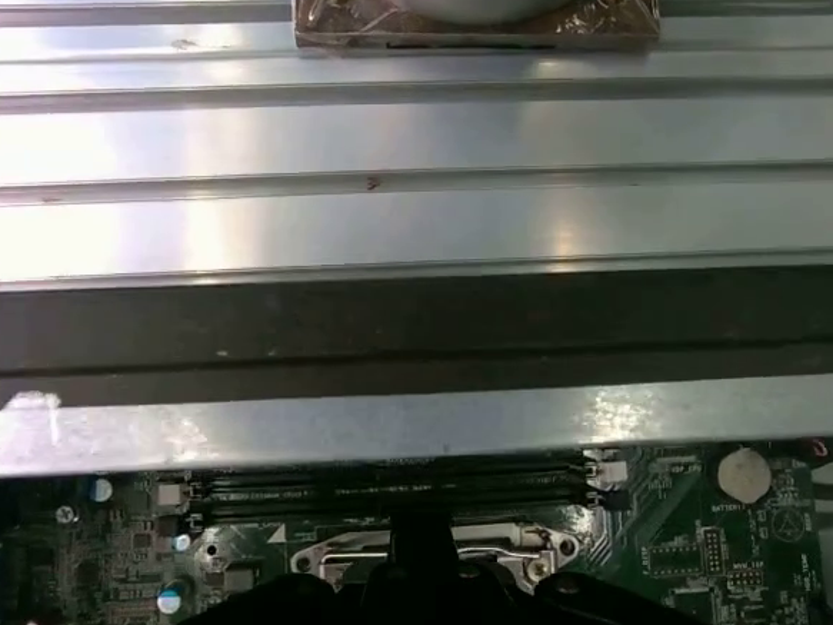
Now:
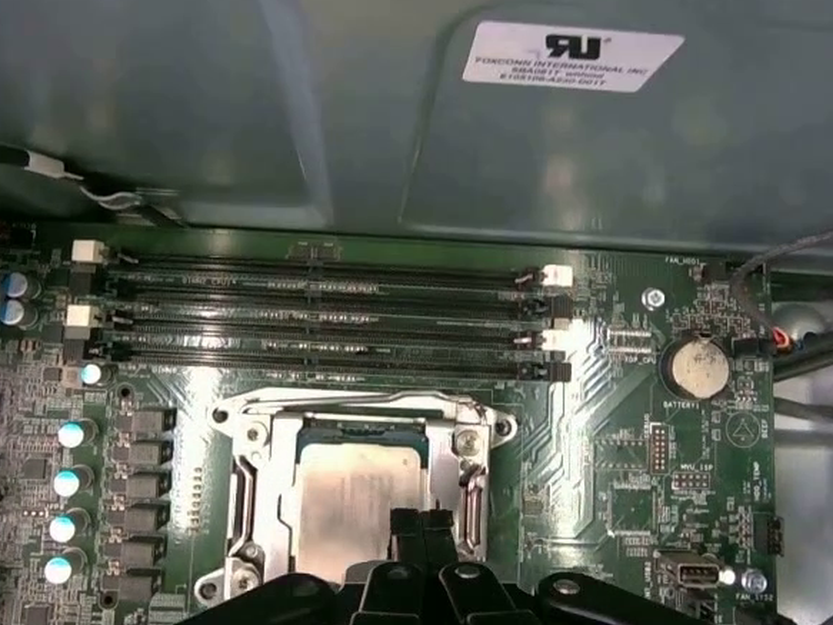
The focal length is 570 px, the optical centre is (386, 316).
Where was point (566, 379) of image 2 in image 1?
[624, 507]
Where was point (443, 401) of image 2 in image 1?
[509, 529]
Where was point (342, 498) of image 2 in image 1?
out of view
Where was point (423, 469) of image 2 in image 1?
hidden
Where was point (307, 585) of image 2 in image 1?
on the gripper
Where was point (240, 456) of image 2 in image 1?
hidden
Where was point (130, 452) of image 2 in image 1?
hidden
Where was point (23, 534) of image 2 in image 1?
out of view
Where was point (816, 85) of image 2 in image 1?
out of view
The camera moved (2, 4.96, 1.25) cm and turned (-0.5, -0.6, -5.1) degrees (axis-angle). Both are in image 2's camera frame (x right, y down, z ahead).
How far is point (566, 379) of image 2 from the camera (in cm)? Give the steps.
Same point in image 1: (624, 507)
Lens distortion: small
Corrected for the turn = (624, 507) rotated by (0.5, 0.6, 5.1) degrees = (613, 523)
Parallax in y = 523 - 379 = 144 px
Pixels from centre = 523 - 316 = 207 px
Depth = (focal length * move down - pixels from centre * move ahead) / parallax = (570 * 4.96 - 207 * 1.25) / 144 = (2827.2 - 258.75) / 144 = 2568.45 / 144 = 17.8 cm
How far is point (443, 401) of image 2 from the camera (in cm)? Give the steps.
Same point in image 1: (509, 529)
Lens distortion: small
Corrected for the turn = (509, 529) rotated by (0.5, 0.6, 5.1) degrees = (496, 534)
Parallax in y = 534 - 401 = 133 px
Pixels from centre = 534 - 316 = 218 px
Depth = (focal length * move down - pixels from centre * move ahead) / parallax = (570 * 4.96 - 218 * 1.25) / 133 = (2827.2 - 272.5) / 133 = 2554.7 / 133 = 19.2 cm
